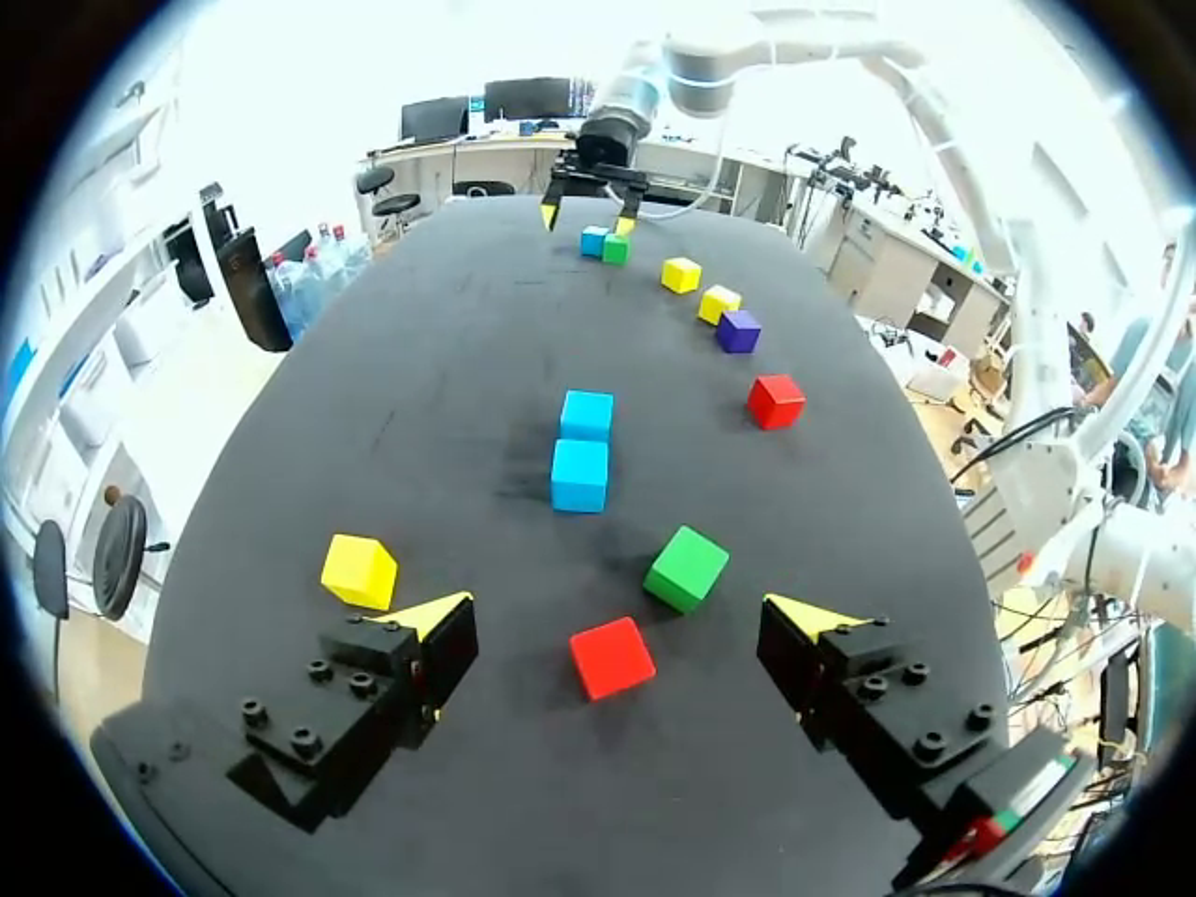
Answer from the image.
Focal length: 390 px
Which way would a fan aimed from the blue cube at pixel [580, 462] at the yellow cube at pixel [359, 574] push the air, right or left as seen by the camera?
Left

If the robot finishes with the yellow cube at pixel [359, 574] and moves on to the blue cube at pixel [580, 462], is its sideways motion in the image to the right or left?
Right

